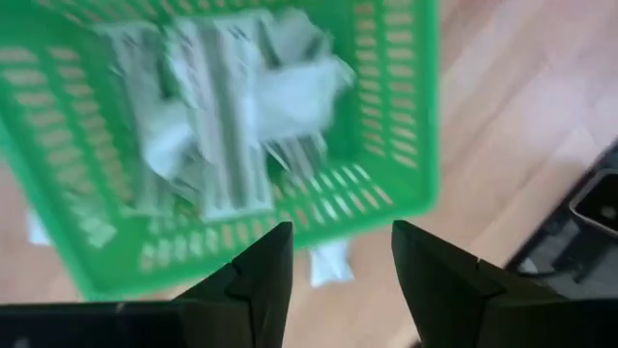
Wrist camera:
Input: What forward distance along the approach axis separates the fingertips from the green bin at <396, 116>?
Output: 5.2 centimetres
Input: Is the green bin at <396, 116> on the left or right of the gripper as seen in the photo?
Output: right
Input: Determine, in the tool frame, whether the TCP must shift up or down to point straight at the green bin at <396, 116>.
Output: up
